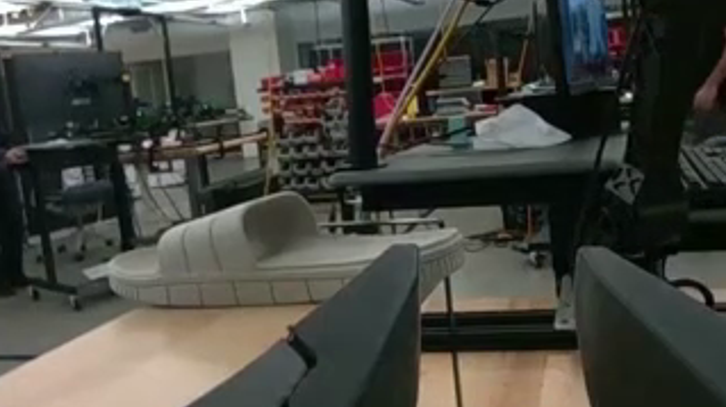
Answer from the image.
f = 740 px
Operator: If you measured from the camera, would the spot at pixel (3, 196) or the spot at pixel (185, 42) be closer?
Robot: the spot at pixel (3, 196)
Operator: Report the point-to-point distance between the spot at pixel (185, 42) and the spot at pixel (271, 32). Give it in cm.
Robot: 59 cm
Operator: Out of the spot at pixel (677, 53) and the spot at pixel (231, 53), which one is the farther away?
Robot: the spot at pixel (231, 53)
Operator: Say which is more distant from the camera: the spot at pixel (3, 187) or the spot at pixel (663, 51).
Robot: the spot at pixel (3, 187)
